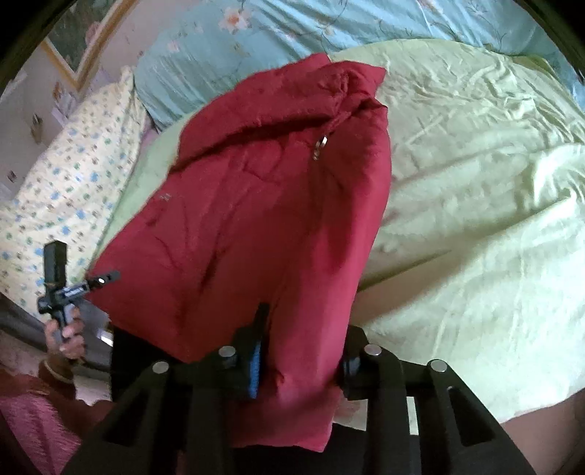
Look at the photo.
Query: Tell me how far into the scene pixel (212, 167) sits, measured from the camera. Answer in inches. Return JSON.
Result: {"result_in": 13.4}
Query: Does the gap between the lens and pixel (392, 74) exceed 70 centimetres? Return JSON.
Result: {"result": false}
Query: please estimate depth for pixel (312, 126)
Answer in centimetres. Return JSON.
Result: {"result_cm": 28.5}
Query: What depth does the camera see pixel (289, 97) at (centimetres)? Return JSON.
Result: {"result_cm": 29.5}
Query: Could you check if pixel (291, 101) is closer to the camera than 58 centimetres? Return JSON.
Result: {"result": true}
